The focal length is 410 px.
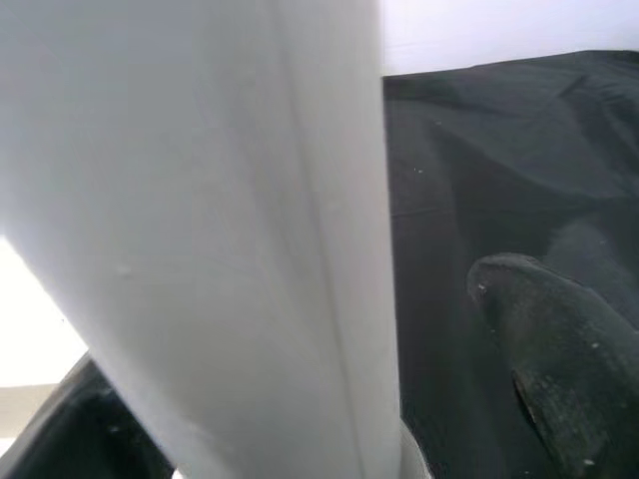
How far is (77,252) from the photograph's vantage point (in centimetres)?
9.0

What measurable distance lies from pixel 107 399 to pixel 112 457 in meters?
0.010

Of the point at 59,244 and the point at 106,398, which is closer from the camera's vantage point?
the point at 106,398

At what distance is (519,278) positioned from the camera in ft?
0.261

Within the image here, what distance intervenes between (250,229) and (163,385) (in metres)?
0.028

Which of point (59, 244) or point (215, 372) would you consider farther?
point (59, 244)

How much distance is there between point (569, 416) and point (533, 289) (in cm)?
2.2

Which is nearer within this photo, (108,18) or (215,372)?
(215,372)

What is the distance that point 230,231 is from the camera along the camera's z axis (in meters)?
0.058

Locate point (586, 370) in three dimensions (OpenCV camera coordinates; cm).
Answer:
(4.2, 2.2, 6.3)

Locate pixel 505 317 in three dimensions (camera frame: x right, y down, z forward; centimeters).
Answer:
(3.7, 1.7, 8.0)

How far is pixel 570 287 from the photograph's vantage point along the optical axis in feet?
0.239

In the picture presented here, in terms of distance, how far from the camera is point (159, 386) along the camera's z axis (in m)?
0.061

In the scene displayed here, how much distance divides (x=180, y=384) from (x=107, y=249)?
37 millimetres

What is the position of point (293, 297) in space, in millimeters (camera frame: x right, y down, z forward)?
(-4, 10, 63)

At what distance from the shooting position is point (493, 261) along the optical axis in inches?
3.54

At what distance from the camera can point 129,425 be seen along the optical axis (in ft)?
0.207

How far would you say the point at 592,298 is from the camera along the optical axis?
0.072 meters

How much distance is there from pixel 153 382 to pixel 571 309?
0.070 meters

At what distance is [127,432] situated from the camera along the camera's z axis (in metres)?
0.063
